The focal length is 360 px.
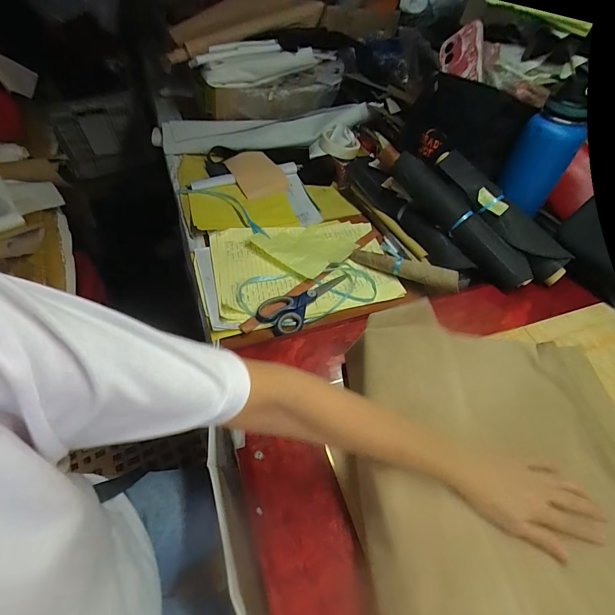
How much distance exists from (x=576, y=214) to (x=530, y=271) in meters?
0.141

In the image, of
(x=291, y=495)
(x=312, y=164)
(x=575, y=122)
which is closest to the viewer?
(x=291, y=495)

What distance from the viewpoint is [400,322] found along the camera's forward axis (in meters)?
0.442

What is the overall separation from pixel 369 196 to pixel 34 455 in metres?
0.721

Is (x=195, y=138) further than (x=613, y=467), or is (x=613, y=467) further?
(x=195, y=138)

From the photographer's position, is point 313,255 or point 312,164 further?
point 312,164

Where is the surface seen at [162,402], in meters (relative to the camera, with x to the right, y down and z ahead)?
(-0.093, 0.061, 0.228)

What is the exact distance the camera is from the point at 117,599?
0.313m

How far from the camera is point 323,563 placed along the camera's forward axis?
0.364 meters

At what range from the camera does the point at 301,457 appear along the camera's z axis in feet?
1.409

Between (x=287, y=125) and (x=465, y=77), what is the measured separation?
42.9cm

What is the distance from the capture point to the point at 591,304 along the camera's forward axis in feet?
1.944

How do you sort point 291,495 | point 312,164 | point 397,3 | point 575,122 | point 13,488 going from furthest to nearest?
point 397,3 > point 312,164 > point 575,122 > point 291,495 > point 13,488

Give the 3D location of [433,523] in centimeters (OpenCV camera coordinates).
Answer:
(11.8, 20.4, 33.5)

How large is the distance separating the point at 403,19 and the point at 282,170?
670 millimetres

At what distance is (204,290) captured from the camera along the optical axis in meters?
0.620

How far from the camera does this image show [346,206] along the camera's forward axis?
0.815m

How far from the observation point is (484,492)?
365 mm

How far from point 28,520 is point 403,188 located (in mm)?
705

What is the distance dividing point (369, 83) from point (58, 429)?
3.417 ft

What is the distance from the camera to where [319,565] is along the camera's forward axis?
363 millimetres

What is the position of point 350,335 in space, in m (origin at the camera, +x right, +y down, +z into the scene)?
(0.067, 0.043, 0.544)

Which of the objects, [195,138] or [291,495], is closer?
[291,495]
